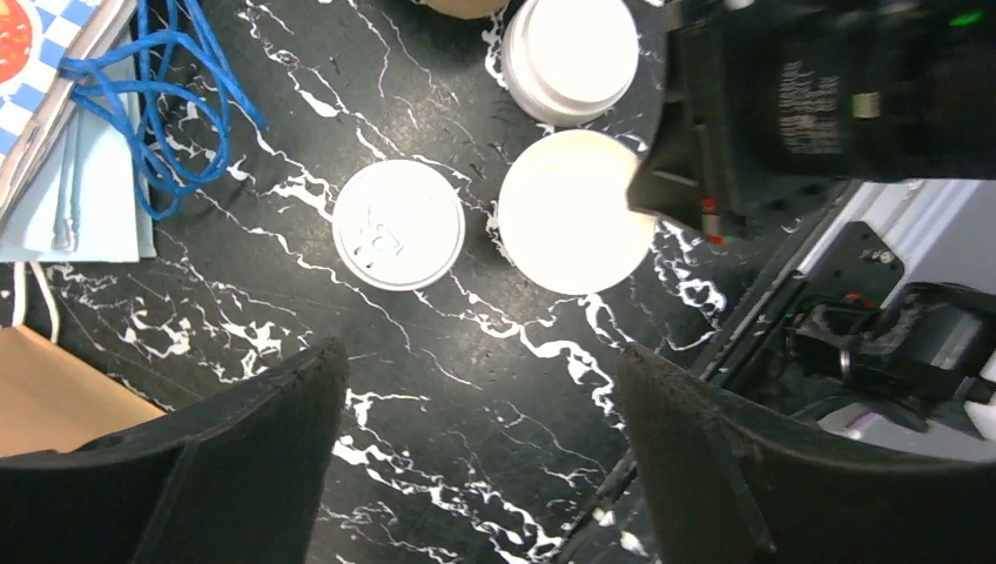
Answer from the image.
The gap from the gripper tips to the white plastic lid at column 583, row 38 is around 0.260 m.
